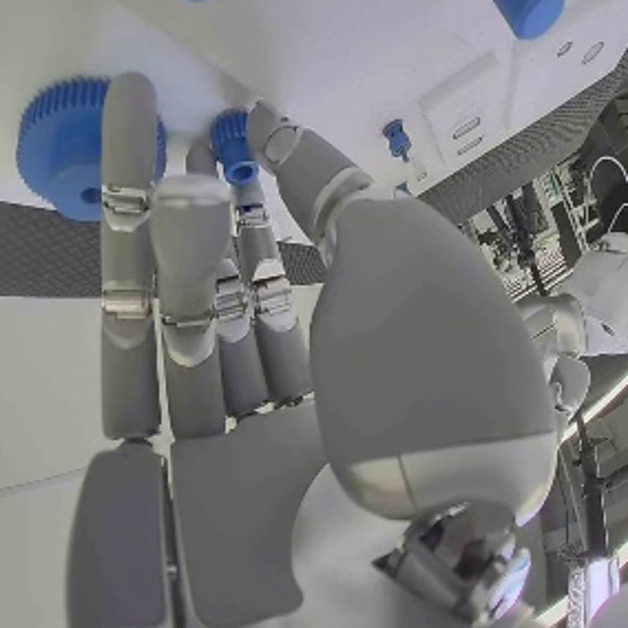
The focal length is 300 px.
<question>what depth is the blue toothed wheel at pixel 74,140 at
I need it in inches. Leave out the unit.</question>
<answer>2.9</answer>
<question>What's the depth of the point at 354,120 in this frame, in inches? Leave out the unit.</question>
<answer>5.8</answer>
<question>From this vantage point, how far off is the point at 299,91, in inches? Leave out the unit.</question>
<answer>4.4</answer>
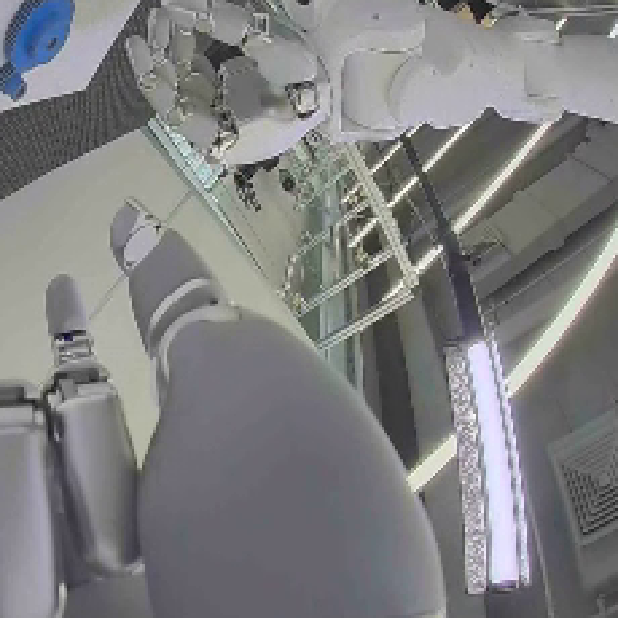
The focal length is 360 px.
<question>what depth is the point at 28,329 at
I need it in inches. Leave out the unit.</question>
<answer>29.3</answer>
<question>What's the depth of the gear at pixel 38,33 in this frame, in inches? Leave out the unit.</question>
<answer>7.3</answer>
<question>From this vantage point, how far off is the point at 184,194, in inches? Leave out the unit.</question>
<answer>58.1</answer>
